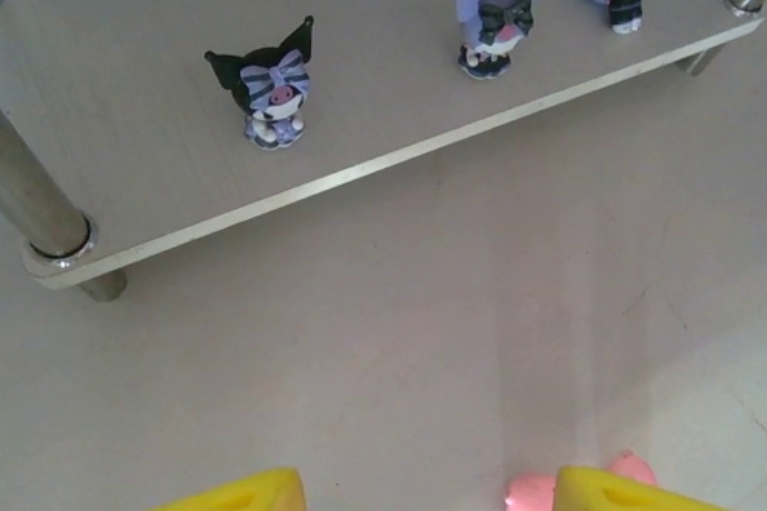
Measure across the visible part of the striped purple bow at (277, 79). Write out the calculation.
True size ~ 2.8 cm
Endpoints: (249, 90), (305, 70)
Size in the image = sqrt((305 - 249)**2 + (90 - 70)**2) = 59 px
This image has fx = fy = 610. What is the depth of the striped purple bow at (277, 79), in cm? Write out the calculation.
Distance = focal length * true size / size in the image = 610 * 2.8 / 59 = 28.9 cm
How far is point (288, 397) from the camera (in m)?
0.341
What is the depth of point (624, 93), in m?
0.465
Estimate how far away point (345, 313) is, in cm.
36.4
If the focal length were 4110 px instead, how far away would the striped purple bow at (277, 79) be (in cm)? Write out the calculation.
Distance = focal length * true size / size in the image = 4110 * 2.8 / 59 = 195.1 cm
